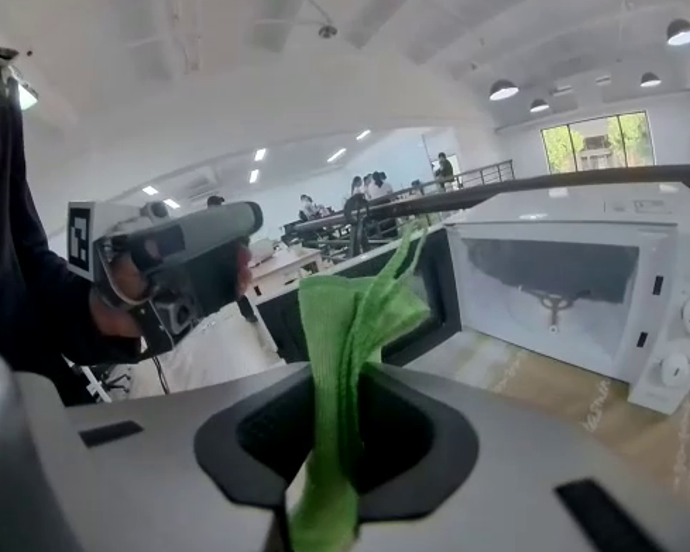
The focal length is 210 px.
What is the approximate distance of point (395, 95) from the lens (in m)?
2.96

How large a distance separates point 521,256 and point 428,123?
4.31 m

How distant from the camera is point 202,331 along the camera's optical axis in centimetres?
293.8

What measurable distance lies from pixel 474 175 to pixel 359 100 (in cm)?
346.8

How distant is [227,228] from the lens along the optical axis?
0.13m

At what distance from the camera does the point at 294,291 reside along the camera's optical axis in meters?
0.31

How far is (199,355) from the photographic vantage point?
7.474ft

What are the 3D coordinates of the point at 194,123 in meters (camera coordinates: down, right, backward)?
(-1.868, -1.879, -1.924)

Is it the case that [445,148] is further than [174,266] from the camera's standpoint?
Yes

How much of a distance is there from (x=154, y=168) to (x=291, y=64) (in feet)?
7.76

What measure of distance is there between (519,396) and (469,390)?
0.33 m

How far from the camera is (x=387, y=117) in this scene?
9.890 feet

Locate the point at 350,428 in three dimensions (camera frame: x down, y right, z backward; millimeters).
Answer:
(73, 3, -92)

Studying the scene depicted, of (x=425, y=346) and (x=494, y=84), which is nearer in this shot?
(x=425, y=346)

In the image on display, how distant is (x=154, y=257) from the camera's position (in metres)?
0.12

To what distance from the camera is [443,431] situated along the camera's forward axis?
0.175ft
